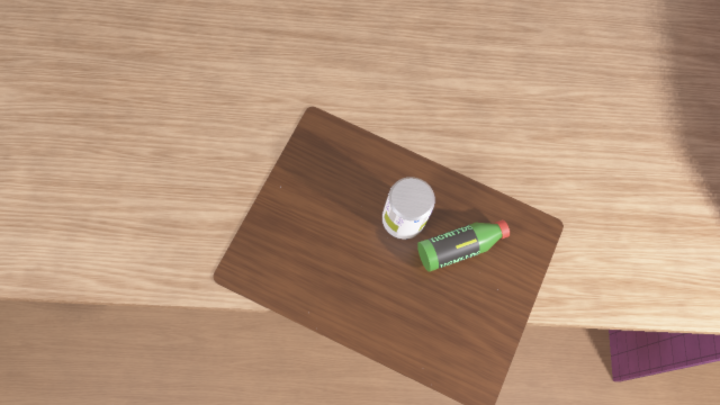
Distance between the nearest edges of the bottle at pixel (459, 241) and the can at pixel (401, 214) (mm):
17
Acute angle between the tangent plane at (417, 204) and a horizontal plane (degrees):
0
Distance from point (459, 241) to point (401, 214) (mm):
121
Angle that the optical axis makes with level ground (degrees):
70
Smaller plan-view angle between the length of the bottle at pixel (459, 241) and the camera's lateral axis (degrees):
21
